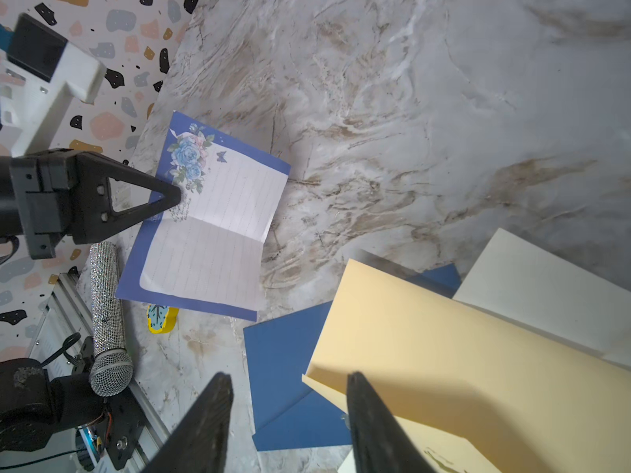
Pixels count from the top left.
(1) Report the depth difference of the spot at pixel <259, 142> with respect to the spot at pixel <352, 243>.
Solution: 8.7 centimetres.
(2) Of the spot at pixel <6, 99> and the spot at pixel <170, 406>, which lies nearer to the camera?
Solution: The spot at pixel <6, 99>.
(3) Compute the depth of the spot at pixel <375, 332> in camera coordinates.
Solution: 22.4 centimetres.
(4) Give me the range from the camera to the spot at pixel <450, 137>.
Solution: 25.2 centimetres.
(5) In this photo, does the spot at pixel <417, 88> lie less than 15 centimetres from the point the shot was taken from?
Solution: No.
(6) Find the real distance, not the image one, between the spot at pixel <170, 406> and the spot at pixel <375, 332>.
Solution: 28.2 centimetres.
